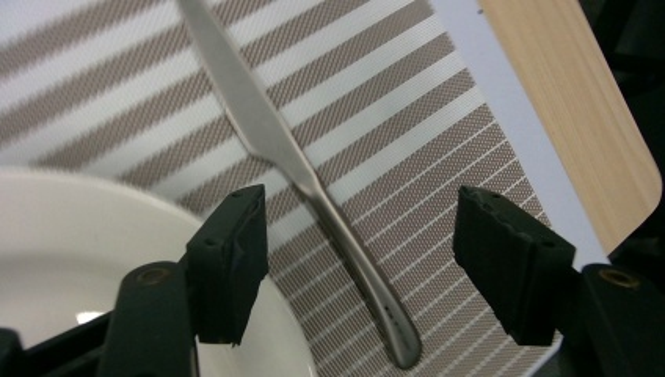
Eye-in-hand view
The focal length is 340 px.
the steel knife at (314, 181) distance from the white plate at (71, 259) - 4.0 inches
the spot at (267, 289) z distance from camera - 5.2 inches
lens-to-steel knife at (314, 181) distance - 6.6 inches
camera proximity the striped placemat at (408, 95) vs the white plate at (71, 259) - the white plate
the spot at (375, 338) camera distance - 7.0 inches
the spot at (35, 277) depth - 5.1 inches
